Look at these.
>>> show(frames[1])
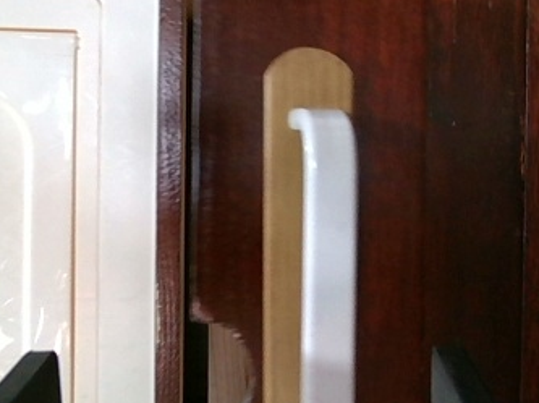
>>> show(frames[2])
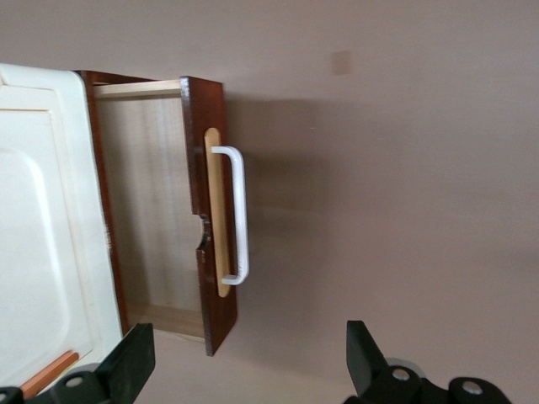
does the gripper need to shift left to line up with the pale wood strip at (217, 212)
yes
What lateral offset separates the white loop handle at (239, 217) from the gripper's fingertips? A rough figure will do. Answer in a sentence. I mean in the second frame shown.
It comes to 1 in to the left.
